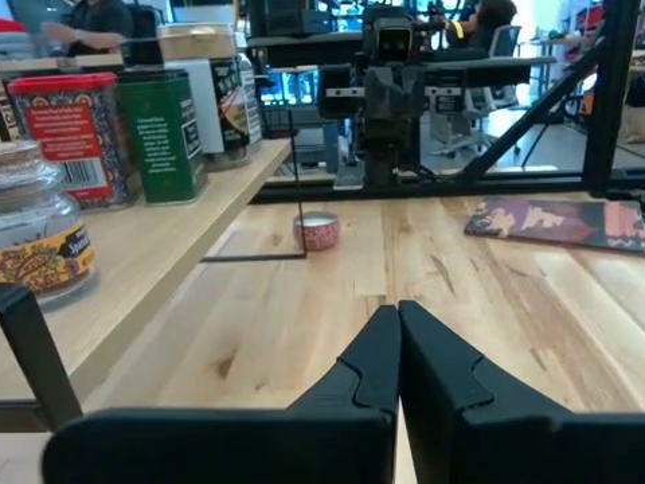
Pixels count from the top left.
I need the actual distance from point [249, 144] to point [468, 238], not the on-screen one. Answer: roughly 12.6 in
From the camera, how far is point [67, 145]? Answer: 10.6 in or so.
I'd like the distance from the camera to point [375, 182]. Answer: 29.7 in, roughly.
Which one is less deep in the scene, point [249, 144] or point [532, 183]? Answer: Point [249, 144], it seems.
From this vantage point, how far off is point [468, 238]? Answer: Roughly 22.2 in from the viewpoint.
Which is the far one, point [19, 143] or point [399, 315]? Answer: My answer is point [19, 143].
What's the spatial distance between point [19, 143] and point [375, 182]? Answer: Just about 24.5 in.
